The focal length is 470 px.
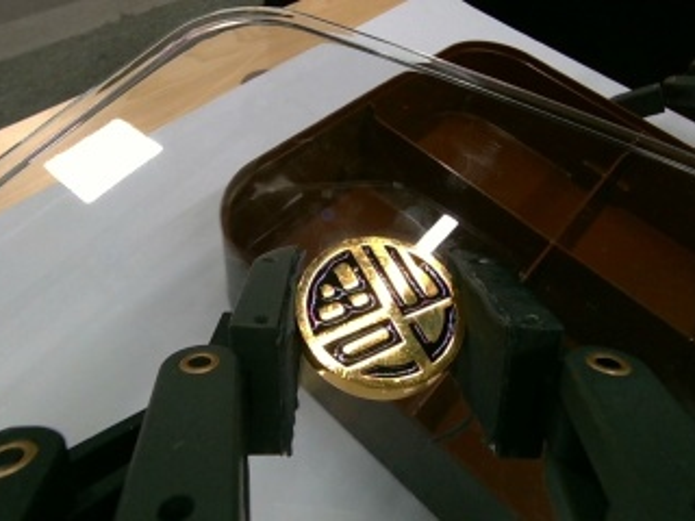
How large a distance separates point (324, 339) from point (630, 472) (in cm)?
4.5

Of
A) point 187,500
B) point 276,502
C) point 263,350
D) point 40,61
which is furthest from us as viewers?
point 40,61

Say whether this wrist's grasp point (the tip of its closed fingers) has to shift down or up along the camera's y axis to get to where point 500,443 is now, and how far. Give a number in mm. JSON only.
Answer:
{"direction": "down", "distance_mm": 22}

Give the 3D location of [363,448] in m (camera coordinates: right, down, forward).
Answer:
(0.007, 0.087, 0.219)

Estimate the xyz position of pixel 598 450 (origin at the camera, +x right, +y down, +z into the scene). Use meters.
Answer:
(0.030, 0.023, 0.057)

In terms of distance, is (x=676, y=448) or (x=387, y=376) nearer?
(x=676, y=448)

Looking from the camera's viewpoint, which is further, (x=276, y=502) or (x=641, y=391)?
(x=276, y=502)

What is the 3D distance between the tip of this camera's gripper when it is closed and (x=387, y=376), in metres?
0.040

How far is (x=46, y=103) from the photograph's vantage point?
1.239m

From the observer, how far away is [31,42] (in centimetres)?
134.1

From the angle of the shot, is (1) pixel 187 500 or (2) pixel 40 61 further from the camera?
(2) pixel 40 61

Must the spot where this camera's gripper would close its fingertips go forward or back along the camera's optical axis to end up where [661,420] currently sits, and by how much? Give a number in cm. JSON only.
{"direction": "back", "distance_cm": 5.6}

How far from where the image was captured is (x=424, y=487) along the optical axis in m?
0.196

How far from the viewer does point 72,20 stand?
1.419 m

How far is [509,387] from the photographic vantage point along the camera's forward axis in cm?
7.2

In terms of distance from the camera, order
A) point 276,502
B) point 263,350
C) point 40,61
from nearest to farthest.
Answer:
point 263,350 < point 276,502 < point 40,61

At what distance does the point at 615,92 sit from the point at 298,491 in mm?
427

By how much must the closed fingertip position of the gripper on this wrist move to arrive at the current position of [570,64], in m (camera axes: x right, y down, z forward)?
(0.201, -0.191, 0.330)

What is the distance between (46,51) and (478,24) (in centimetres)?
139.3

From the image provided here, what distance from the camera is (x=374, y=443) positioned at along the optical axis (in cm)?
20.6

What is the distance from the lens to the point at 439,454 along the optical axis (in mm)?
170

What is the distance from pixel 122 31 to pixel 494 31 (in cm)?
139.1

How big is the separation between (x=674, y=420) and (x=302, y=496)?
0.582ft

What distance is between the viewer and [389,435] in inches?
7.42

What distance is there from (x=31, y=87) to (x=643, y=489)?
1583 millimetres

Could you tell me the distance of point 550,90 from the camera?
0.319 m

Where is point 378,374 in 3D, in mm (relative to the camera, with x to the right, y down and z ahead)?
(5, 18, 75)
